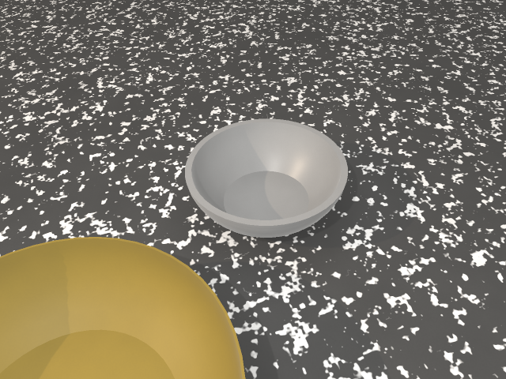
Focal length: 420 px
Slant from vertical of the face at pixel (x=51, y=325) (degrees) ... 57°
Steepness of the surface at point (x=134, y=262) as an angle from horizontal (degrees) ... 69°
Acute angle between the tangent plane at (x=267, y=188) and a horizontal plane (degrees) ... 0°
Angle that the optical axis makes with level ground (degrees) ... 44°
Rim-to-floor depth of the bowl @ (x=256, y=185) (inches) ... 1.3 inches
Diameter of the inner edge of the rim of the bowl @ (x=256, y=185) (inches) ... 4.0 inches
